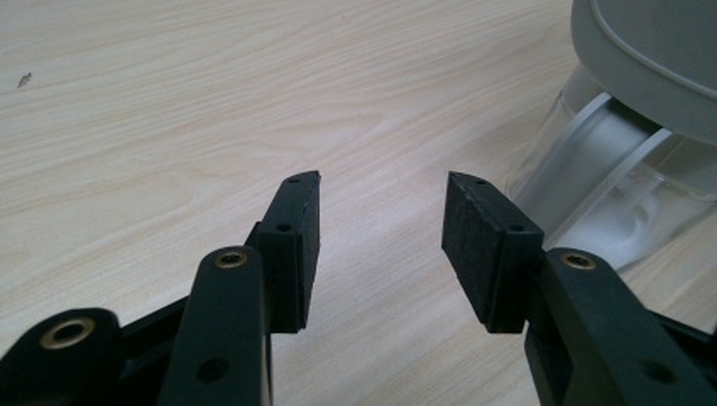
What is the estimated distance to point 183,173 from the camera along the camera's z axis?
0.200 metres

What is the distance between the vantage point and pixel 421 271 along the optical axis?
174 millimetres

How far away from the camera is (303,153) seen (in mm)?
214

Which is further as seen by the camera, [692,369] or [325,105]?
[325,105]

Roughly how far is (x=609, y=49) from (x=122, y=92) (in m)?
0.263

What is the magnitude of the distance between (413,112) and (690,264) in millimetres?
172

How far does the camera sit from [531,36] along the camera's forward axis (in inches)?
12.57

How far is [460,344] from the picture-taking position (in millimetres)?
155

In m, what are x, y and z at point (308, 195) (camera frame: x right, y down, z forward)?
(-0.013, -0.002, 0.096)

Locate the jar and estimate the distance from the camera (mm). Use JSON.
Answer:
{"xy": [624, 195], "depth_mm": 139}

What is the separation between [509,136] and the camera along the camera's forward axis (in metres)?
0.237

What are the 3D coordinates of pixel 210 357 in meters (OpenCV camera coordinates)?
(-0.021, 0.022, 0.051)

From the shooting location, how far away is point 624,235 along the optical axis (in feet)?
0.500

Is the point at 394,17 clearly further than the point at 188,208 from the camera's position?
Yes

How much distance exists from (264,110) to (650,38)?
0.638ft

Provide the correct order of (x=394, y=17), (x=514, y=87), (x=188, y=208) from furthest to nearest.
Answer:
(x=394, y=17)
(x=514, y=87)
(x=188, y=208)

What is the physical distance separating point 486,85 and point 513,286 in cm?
22.2

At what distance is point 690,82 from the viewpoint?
0.095 m
